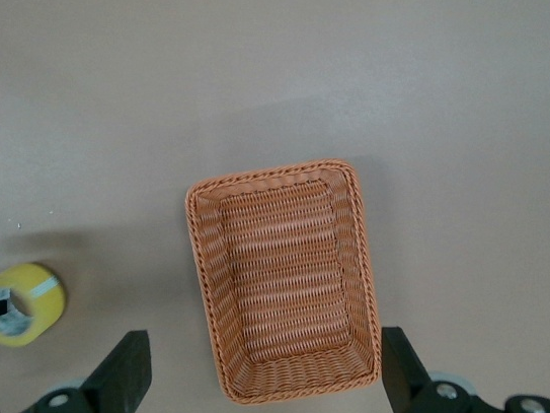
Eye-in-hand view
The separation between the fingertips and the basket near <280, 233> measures 43.9 centimeters.
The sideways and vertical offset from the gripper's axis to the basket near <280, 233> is 0.4 centimeters to the left and 5.4 centimeters down.
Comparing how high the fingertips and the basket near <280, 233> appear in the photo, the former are lower.
